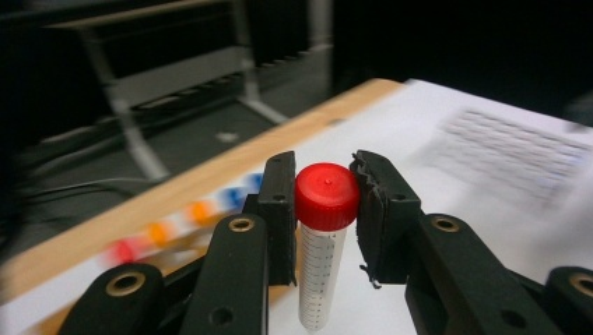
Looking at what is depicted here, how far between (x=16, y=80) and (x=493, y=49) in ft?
7.122

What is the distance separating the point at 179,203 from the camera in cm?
45.1

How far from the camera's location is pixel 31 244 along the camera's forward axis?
1.178 metres

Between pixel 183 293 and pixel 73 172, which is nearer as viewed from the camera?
pixel 183 293

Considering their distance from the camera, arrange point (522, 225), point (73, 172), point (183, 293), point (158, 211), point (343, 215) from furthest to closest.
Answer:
point (73, 172) > point (158, 211) > point (522, 225) > point (343, 215) > point (183, 293)

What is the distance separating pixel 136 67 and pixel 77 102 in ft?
1.393

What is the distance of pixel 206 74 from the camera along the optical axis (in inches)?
68.23

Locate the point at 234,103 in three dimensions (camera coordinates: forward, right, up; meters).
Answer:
(2.030, -0.409, 0.425)

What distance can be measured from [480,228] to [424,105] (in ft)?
1.055

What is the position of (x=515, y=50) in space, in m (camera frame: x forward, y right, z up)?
(0.927, 0.678, 0.360)

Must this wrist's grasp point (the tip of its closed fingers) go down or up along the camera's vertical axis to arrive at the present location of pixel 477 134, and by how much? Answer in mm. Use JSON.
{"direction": "up", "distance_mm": 50}

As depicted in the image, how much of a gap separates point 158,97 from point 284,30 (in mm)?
1239

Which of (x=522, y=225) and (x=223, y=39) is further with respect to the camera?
(x=223, y=39)

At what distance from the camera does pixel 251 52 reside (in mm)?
2313

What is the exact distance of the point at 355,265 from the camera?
0.330 meters

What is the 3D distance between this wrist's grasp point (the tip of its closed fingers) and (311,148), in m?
0.402

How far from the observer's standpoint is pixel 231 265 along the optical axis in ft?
0.191

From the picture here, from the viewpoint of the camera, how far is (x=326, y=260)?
103 mm

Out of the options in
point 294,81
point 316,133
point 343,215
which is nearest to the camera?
point 343,215

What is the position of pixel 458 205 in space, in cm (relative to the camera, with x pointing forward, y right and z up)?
(39.1, 21.1, -5.0)

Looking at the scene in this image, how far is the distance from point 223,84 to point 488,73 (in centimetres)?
174.9

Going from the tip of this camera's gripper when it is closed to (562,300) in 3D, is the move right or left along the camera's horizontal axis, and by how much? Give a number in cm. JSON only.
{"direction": "right", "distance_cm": 3.7}

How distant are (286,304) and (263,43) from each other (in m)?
2.336

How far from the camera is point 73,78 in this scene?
5.638ft

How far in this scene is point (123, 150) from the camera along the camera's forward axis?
166.6cm

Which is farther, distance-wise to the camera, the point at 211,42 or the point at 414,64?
the point at 211,42

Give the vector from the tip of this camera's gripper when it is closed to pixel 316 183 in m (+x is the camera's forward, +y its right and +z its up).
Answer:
(-0.022, -0.004, 0.002)
